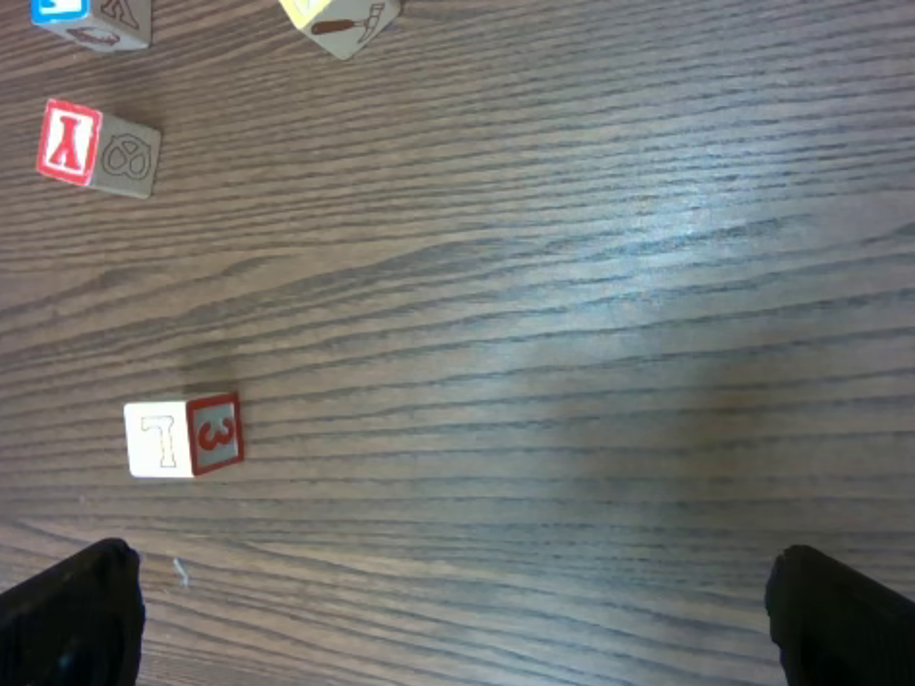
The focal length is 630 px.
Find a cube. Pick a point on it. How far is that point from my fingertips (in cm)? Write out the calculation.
Where the fingertips would meet: at (468, 575), depth ≈ 9.5 cm
Cube: at (186, 433), depth ≈ 23.4 cm
Forward = object depth - fingertip depth = 23.4 - 9.5 = 13.9 cm
Right of the fingertips ≈ -10.6 cm
Down from the fingertips ≈ -0.2 cm
Total distance = sqrt(forward^2 + right^2 + down^2) = sqrt(13.9^2 + (-10.6)^2 + (-0.2)^2) = 17.5 cm
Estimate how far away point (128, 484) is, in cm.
28.6
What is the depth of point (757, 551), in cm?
20.1
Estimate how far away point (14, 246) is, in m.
0.300
